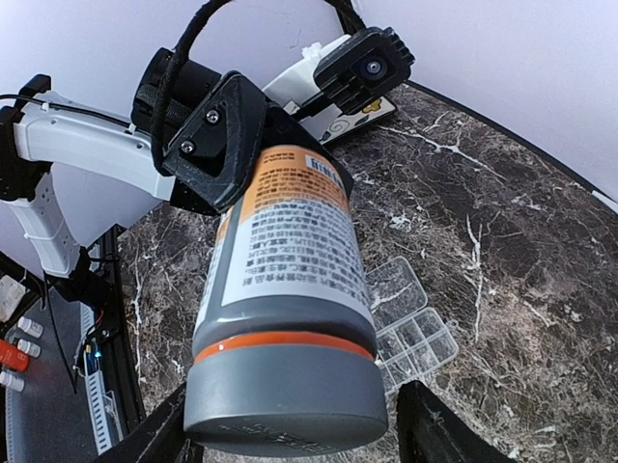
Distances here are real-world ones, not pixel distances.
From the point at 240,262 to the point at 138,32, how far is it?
2.092 ft

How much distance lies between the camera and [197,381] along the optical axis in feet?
0.221

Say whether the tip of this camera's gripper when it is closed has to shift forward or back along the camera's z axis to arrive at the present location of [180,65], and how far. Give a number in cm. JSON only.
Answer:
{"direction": "forward", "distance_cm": 3.8}

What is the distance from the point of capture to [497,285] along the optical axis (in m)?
0.336

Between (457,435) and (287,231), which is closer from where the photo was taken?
(457,435)

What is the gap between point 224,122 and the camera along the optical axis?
6.26 inches

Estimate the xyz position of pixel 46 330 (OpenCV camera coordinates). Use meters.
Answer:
(-0.596, 0.231, 0.599)

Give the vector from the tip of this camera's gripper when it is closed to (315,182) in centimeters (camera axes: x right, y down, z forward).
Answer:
(0.5, -6.9, 2.0)

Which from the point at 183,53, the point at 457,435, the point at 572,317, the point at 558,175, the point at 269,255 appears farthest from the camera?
the point at 558,175

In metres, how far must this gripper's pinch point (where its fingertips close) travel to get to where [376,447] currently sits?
0.270

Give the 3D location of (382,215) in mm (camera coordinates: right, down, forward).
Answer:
(117, -23, 455)

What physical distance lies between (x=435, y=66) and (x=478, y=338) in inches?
19.49

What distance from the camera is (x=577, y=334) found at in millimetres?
262

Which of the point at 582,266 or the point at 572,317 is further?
the point at 582,266

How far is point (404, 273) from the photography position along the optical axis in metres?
0.393

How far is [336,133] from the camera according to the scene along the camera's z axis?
1.881 ft

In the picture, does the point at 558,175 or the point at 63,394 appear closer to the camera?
the point at 558,175

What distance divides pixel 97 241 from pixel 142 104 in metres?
0.621

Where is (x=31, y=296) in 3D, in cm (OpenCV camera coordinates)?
(-74.2, 17.8, 69.5)

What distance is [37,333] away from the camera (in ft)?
1.937

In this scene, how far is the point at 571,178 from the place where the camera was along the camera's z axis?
1.185 feet

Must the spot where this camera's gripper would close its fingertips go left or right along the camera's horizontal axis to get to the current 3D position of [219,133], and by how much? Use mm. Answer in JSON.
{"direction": "left", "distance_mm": 42}

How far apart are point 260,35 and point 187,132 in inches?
22.86

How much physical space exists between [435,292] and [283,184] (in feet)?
1.034

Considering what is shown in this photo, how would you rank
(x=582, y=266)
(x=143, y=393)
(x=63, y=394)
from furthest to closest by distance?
(x=63, y=394) → (x=143, y=393) → (x=582, y=266)

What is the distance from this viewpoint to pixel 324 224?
0.317 feet

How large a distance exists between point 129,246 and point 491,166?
691 millimetres
